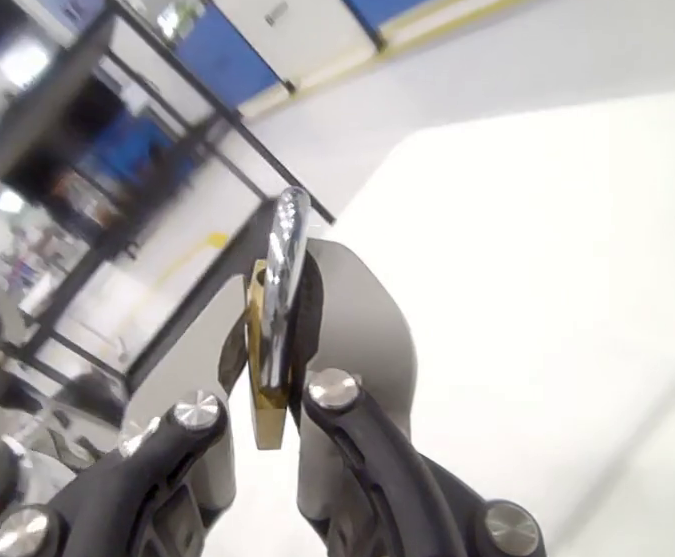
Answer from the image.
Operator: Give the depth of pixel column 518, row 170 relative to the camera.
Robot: About 46.0 cm from the camera.
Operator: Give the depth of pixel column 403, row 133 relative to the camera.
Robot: About 224.8 cm from the camera.
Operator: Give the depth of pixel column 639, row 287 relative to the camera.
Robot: About 30.7 cm from the camera.
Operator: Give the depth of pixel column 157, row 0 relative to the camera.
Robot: About 503.9 cm from the camera.
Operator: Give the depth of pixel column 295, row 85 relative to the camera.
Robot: About 413.0 cm from the camera.
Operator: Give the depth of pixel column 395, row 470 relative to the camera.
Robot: About 7.6 cm from the camera.
